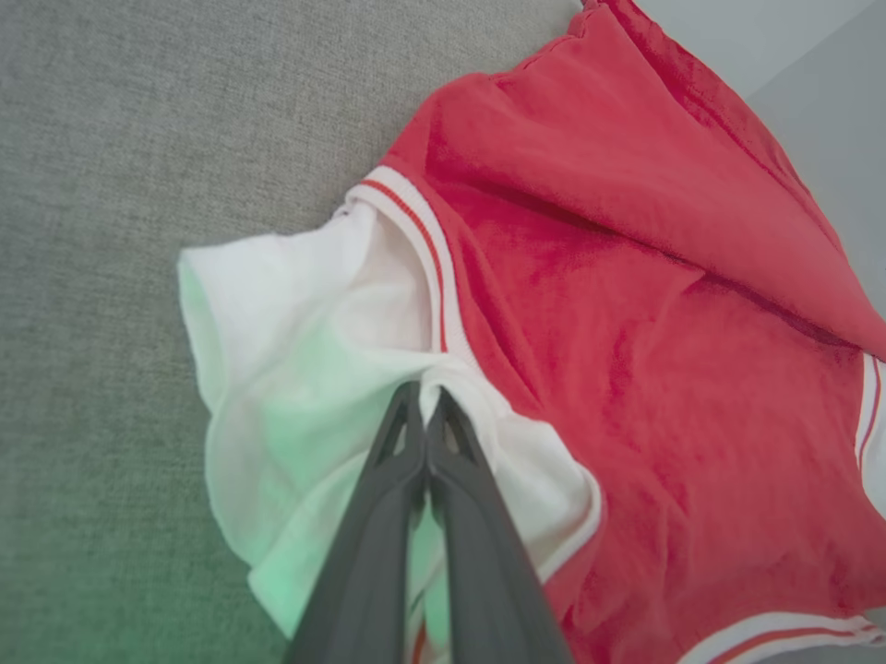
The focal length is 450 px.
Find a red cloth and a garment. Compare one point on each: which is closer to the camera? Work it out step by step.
Red cloth: pixel (675, 324), depth ≈ 18.3 cm
Garment: pixel (576, 264), depth ≈ 16.0 cm
Compare the depths: 16.0 < 18.3
Closer to the camera: garment
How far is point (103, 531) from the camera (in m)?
0.090
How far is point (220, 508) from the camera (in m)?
0.094
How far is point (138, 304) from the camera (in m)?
0.103
